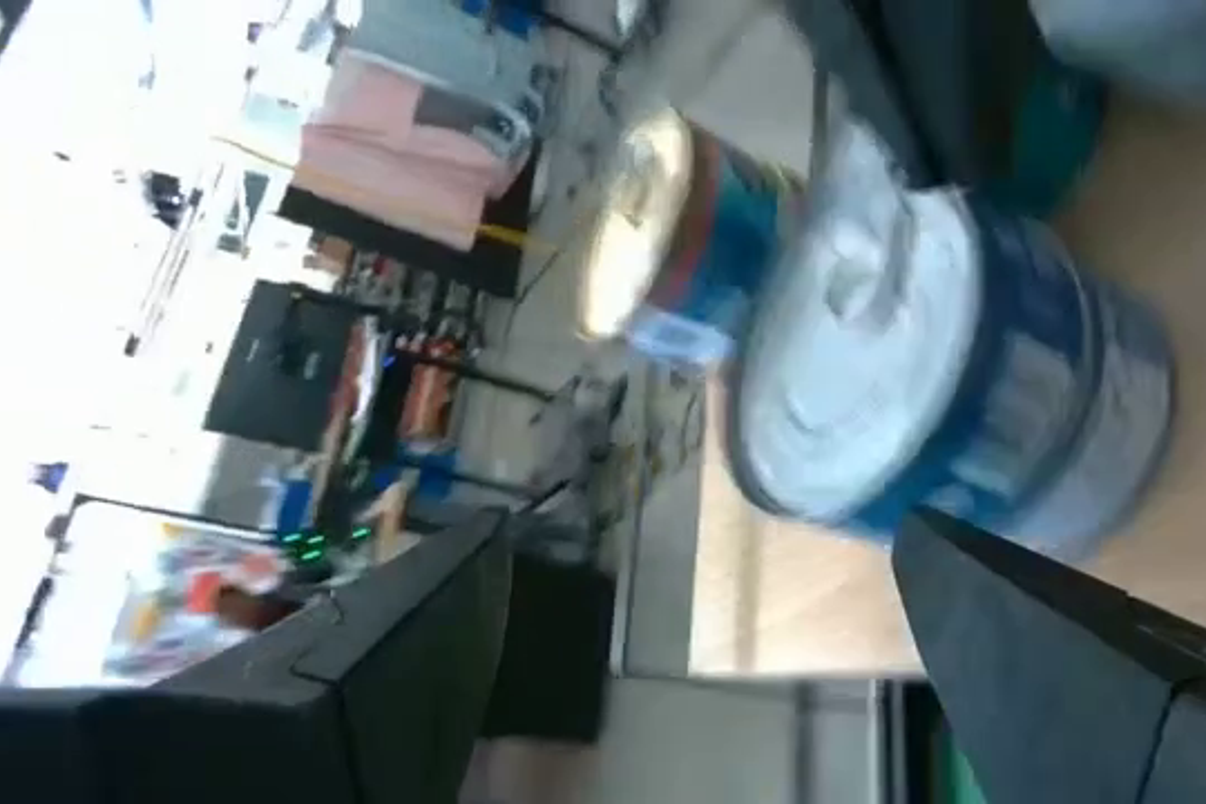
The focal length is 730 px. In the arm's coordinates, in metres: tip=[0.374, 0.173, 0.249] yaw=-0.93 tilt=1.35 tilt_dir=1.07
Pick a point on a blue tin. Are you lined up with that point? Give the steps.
Blue tin: pixel (927, 383)
Where the gripper would land if lowered straight down: (1155, 668)
Gap right in the image ≈ 0.019 m, after correcting for the viewing angle (in raw pixels, the point is left of the landing spot)
Gap up in the image ≈ 0.035 m
Image right, in the arm's axes = (cos(yaw), sin(yaw)) = (cos(-0.93), sin(-0.93)) = (0.598, -0.802)
Image up, in the arm's axes = (-sin(yaw), cos(yaw)) = (0.802, 0.598)
Move = gap right × image right + gap up × image up = 0.019 × (0.598, -0.802) + 0.035 × (0.802, 0.598) = (0.039, 0.006) m
New position = tip + move = (0.374, 0.173) + (0.039, 0.006) = (0.413, 0.179) m
Length of the move = √(0.039² + 0.006²) = 0.039 m
Lined up (within 0.02 m)? 0.039 ≥ 0.02, so no
